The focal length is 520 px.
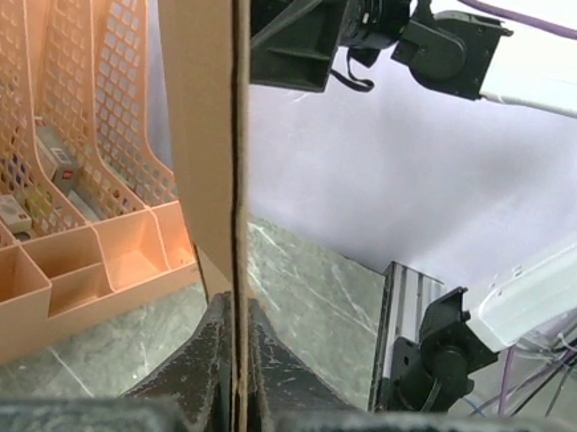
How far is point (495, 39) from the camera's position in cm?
43.0

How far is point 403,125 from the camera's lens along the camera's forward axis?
0.78 meters

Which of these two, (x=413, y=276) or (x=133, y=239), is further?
(x=413, y=276)

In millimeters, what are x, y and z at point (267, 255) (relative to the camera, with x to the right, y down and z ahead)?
(-32, 58, 769)

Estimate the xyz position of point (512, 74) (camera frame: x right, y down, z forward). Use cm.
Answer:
(18.0, -11.4, 44.0)

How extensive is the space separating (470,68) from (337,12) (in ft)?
0.48

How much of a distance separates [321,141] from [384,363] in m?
0.34

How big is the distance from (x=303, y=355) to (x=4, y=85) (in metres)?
0.48

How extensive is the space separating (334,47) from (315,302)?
43.4cm

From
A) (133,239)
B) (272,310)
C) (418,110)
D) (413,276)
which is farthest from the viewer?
(413,276)

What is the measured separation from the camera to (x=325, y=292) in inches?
29.59

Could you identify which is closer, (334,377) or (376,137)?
(334,377)

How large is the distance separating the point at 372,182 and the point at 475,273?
23.2 centimetres

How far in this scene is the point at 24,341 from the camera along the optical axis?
466mm

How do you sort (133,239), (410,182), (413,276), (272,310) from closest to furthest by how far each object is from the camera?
(133,239) → (272,310) → (410,182) → (413,276)

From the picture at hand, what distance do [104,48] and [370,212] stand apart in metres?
0.47

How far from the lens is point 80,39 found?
615mm

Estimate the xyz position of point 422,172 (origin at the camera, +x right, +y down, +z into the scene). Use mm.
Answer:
(200, -64, 806)

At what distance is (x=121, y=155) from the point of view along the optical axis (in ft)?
2.33

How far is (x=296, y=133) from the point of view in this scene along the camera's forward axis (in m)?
0.82

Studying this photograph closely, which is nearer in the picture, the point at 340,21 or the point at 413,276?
the point at 340,21

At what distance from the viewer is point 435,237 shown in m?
0.85

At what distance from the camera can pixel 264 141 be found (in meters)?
0.83
